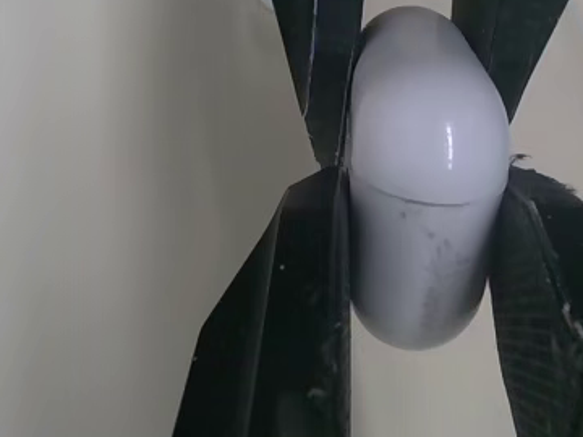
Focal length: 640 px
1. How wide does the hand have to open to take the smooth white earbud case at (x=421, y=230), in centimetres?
Width-wise, the smooth white earbud case at (x=421, y=230) comes in at 1.9 centimetres.
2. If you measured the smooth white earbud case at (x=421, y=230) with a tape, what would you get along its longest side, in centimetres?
End to end, the smooth white earbud case at (x=421, y=230) spans about 4.7 centimetres.
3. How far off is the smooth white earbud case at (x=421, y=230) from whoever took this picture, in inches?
The smooth white earbud case at (x=421, y=230) sits 3.0 inches from the camera.
